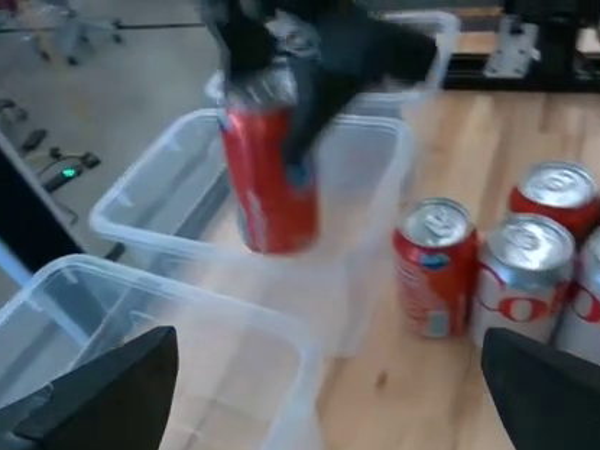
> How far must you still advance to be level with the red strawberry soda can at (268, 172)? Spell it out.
Twenty-one centimetres
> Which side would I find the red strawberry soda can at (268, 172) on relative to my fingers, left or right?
Left
